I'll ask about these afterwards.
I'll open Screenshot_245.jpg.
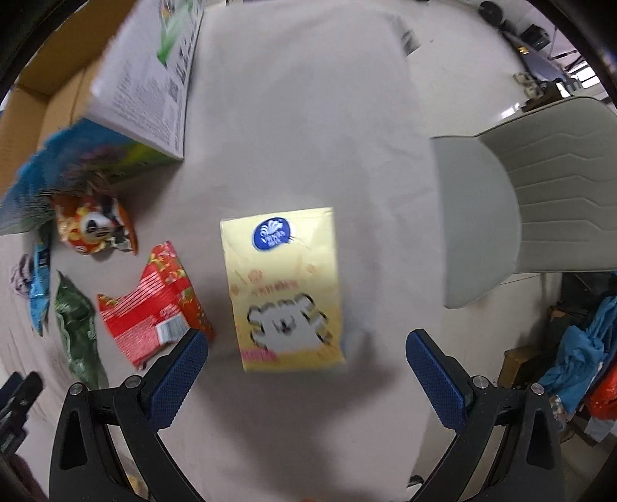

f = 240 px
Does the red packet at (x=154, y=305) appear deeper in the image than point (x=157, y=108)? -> yes
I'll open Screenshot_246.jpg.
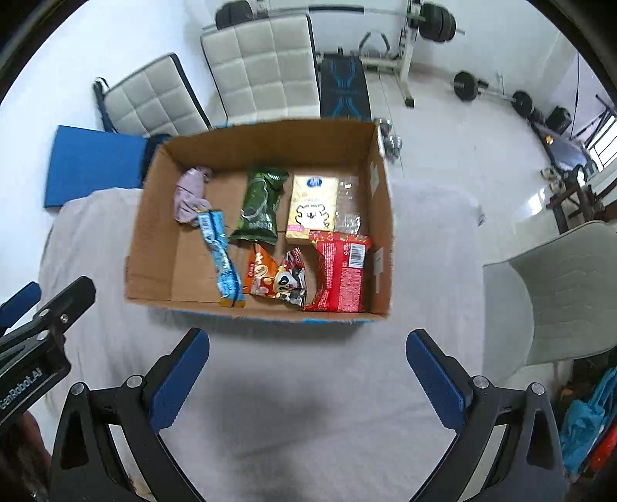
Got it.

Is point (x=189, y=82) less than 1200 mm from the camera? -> yes
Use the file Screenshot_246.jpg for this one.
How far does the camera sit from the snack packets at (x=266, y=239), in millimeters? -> 329 mm
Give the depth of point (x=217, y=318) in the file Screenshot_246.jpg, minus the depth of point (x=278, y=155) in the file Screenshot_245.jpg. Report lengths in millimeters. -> 194 mm
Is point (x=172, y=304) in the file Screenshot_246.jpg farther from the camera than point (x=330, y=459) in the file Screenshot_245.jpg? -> yes
